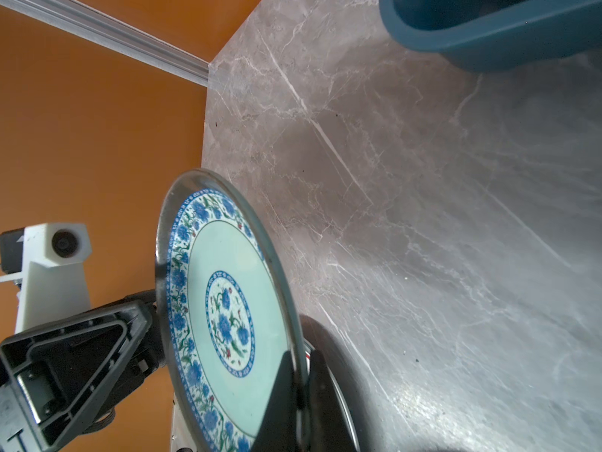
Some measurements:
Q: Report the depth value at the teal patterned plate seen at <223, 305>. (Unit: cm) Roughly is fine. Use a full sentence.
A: From where the picture was taken, the teal patterned plate seen at <223, 305> is about 14 cm away.
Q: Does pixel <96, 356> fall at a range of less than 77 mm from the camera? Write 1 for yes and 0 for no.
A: 0
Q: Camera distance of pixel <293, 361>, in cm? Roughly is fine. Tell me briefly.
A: The camera sees pixel <293, 361> at a depth of 8 cm.
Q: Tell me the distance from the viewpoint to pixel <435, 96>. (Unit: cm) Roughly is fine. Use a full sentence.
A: The estimated depth of pixel <435, 96> from the camera is 19 cm.
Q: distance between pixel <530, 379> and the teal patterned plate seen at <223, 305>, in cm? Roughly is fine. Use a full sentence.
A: Taking depth into account, pixel <530, 379> and the teal patterned plate seen at <223, 305> are 17 cm apart.
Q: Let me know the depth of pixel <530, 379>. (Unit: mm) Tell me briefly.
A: The distance from the camera to pixel <530, 379> is 140 mm.
